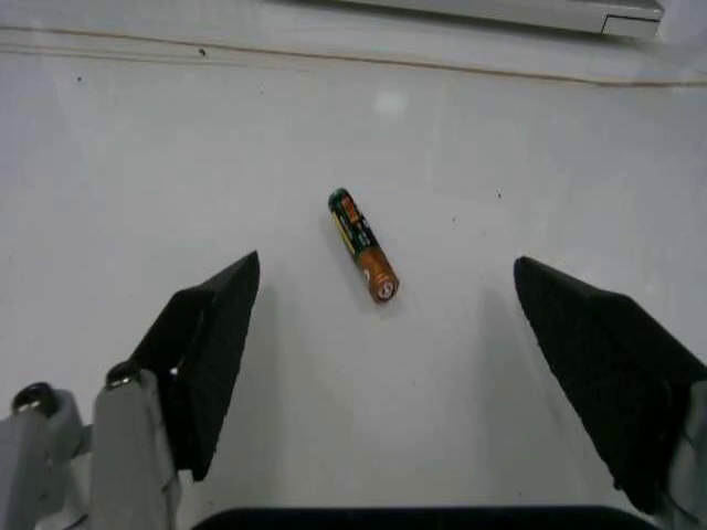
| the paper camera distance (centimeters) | not visible |
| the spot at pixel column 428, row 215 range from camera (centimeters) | 15.3 |
